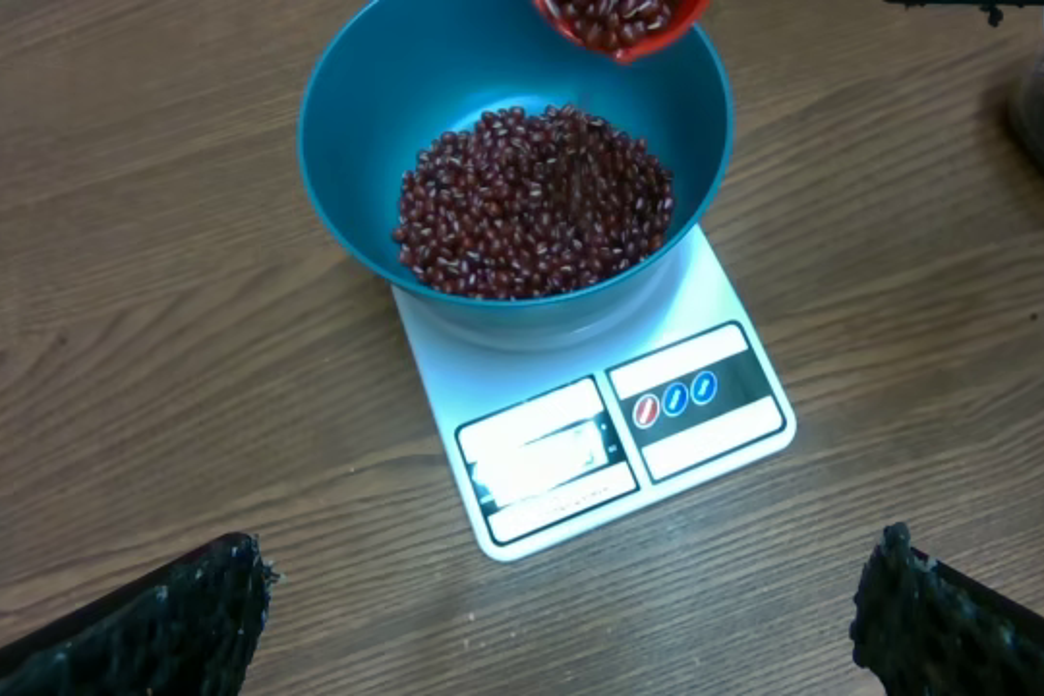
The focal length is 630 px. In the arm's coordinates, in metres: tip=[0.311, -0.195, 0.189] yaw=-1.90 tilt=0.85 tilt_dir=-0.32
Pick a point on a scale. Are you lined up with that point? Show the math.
Scale: at (598, 418)
Where the gripper would land if lowered straight down: (575, 595)
Error right in the picture ≈ 0.011 m
Error up in the picture ≈ 0.074 m
Picture right, in the arm's axes = (cos(yaw), sin(yaw)) = (cos(-1.90), sin(-1.90)) = (-0.323, -0.946)
Picture up, in the arm's axes = (-sin(yaw), cos(yaw)) = (0.946, -0.323)
Move = error right × picture right + error up × picture up = 0.011 × (-0.323, -0.946) + 0.074 × (0.946, -0.323) = (0.066, -0.034) m
Target = tip + move = (0.311, -0.195) + (0.066, -0.034) = (0.377, -0.229) m
Length of the move = √(0.066² + (-0.034)²) = 0.074 m
Lined up (within 0.02 m)? 0.074 ≥ 0.02, so no
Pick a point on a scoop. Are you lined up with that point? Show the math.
Scoop: at (679, 28)
Where the gripper would land if lowered straight down: (575, 595)
Error right in the picture ≈ 0.030 m
Error up in the picture ≈ 0.152 m
Picture right, in the arm's axes = (cos(yaw), sin(yaw)) = (cos(-1.90), sin(-1.90)) = (-0.323, -0.946)
Picture up, in the arm's axes = (-sin(yaw), cos(yaw)) = (0.946, -0.323)
Move = error right × picture right + error up × picture up = 0.030 × (-0.323, -0.946) + 0.152 × (0.946, -0.323) = (0.134, -0.077) m
Target = tip + move = (0.311, -0.195) + (0.134, -0.077) = (0.445, -0.272) m
Length of the move = √(0.134² + (-0.077)²) = 0.155 m
Lined up (within 0.02 m)? 0.155 ≥ 0.02, so no
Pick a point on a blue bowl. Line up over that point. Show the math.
Blue bowl: at (430, 60)
Where the gripper would land if lowered straight down: (575, 595)
Error right in the picture ≈ -0.068 m
Error up in the picture ≈ 0.229 m
Picture right, in the arm's axes = (cos(yaw), sin(yaw)) = (cos(-1.90), sin(-1.90)) = (-0.323, -0.946)
Picture up, in the arm's axes = (-sin(yaw), cos(yaw)) = (0.946, -0.323)
Move = error right × picture right + error up × picture up = -0.068 × (-0.323, -0.946) + 0.229 × (0.946, -0.323) = (0.239, -0.010) m
Target = tip + move = (0.311, -0.195) + (0.239, -0.010) = (0.550, -0.205) m
Length of the move = √(0.239² + (-0.010)²) = 0.239 m
Lined up before moving (within 0.02 m)? 0.239 ≥ 0.02, so no
